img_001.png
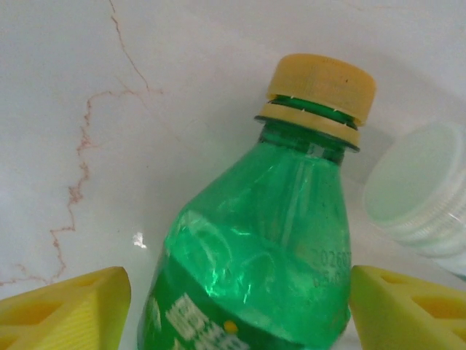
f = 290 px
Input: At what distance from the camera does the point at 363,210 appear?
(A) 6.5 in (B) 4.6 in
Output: (B)
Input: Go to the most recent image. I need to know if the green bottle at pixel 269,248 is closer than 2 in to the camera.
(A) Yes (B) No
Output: (B)
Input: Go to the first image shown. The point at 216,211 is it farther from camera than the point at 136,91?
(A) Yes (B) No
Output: (B)
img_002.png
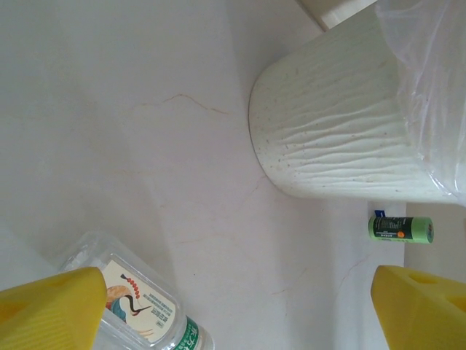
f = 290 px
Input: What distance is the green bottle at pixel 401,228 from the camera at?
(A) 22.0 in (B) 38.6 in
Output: (A)
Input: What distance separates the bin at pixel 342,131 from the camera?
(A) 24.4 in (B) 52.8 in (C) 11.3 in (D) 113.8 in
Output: (C)
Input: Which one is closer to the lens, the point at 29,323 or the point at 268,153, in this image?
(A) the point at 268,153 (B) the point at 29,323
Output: (B)
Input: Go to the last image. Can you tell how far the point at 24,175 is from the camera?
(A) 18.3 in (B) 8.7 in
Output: (B)
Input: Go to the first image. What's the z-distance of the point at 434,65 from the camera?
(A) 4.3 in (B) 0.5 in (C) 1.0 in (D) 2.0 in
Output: (A)
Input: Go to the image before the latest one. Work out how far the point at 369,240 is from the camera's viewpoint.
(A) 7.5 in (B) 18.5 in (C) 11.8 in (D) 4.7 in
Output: (D)
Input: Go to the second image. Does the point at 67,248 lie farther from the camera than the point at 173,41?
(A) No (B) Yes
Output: (A)
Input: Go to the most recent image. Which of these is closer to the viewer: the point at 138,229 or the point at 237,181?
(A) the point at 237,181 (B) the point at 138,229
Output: (B)
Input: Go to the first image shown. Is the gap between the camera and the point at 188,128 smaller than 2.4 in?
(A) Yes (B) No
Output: (B)
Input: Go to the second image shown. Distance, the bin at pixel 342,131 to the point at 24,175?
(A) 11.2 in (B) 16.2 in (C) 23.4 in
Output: (A)
